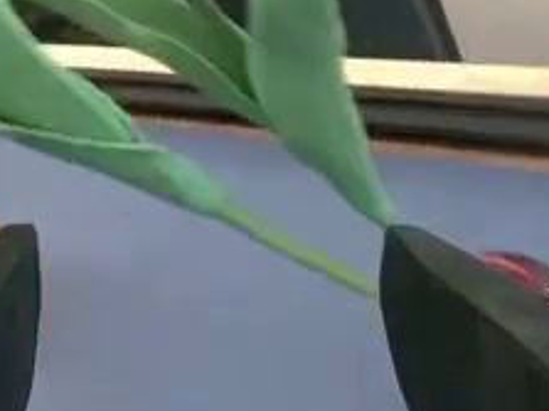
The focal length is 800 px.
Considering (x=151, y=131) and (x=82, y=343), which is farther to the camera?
(x=151, y=131)

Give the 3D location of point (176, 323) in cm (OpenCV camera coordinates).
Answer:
(-4.9, 5.7, 39.3)

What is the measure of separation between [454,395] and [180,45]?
9.0 centimetres

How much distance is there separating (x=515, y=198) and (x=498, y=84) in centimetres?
5.0

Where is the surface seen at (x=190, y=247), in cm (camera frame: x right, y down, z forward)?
(-4.4, 2.1, 40.7)

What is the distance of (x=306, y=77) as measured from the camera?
145 millimetres

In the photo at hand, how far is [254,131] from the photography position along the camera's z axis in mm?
421

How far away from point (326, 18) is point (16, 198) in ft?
1.23

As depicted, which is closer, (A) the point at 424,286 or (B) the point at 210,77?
(A) the point at 424,286

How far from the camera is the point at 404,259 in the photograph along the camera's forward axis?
101 mm

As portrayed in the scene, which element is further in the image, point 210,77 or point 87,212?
point 87,212

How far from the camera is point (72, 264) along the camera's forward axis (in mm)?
431

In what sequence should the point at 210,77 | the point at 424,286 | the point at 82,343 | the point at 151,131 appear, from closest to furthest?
the point at 424,286, the point at 210,77, the point at 82,343, the point at 151,131

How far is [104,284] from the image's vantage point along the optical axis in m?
0.42

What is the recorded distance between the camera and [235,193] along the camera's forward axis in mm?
410

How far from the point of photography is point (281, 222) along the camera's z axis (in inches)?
15.53

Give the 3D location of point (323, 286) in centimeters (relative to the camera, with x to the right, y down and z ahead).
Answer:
(2.0, 3.6, 37.3)

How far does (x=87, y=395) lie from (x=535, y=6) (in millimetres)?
1163

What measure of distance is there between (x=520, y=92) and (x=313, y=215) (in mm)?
106

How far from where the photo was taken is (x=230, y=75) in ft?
0.51

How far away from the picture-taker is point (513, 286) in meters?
0.09

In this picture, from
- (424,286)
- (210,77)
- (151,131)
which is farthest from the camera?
(151,131)

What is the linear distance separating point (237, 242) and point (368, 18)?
0.69 metres
